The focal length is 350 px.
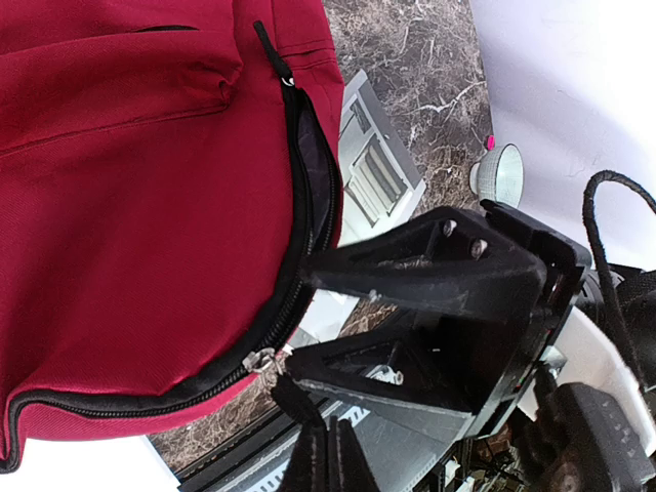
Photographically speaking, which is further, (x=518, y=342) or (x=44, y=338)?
(x=44, y=338)

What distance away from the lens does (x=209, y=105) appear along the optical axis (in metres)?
0.202

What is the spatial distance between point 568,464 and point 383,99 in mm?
356

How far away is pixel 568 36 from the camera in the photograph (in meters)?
0.388

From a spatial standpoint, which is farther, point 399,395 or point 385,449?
point 385,449

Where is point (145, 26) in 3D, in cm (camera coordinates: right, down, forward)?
(-9.6, -12.2, 15.1)

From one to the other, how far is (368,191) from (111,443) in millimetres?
326

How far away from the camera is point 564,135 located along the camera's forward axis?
18.90 inches

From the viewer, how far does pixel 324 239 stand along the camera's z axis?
0.189 m

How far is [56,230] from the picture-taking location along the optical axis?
0.523ft

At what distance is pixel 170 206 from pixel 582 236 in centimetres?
67.2

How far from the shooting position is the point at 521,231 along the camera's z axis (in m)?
0.132

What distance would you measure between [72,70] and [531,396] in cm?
26.9

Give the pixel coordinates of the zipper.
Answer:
[304,194]

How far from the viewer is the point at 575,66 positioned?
15.95 inches

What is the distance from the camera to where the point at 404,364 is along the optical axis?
154 millimetres

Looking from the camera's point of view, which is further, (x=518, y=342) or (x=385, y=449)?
(x=385, y=449)

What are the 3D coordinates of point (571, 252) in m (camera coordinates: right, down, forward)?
(0.092, 0.002, 0.106)
